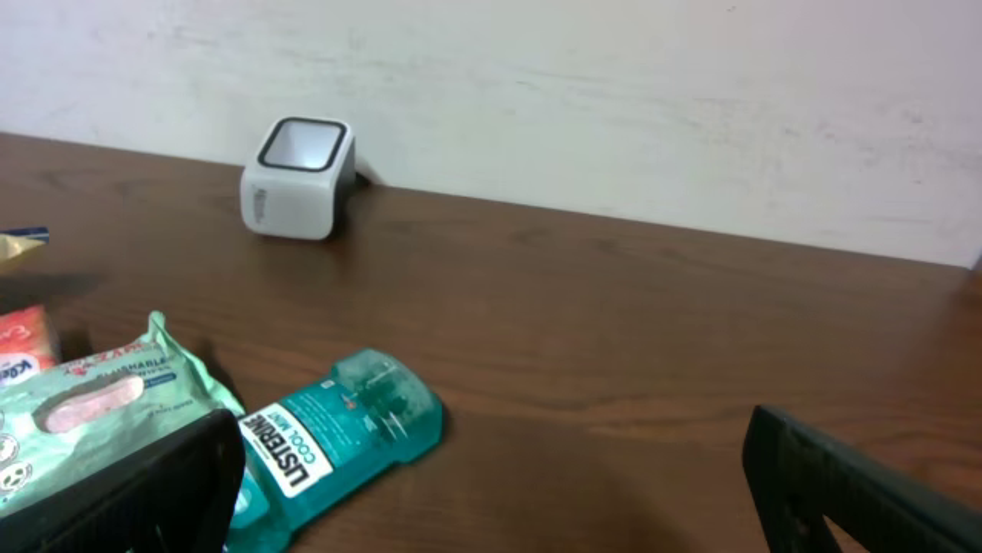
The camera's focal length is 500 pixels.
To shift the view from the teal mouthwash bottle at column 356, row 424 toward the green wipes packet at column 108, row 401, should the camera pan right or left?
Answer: Left.
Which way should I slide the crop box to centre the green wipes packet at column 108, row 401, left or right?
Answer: Left.
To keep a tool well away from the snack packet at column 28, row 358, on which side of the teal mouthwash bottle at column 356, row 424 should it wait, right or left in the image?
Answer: Right.
